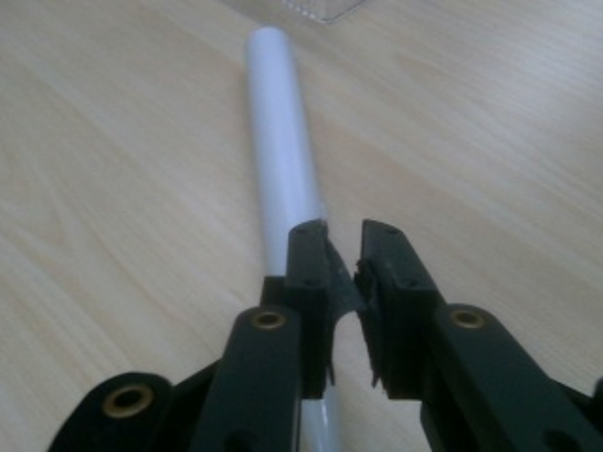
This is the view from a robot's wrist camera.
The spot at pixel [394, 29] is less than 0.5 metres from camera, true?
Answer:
yes
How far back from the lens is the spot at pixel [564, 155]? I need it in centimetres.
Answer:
19.4 centimetres
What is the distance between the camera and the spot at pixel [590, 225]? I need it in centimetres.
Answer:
17.4 centimetres
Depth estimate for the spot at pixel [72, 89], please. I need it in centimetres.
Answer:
21.5 centimetres
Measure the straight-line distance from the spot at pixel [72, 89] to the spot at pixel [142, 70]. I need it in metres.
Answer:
0.037 metres
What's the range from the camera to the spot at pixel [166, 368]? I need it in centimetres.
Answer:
14.3 centimetres
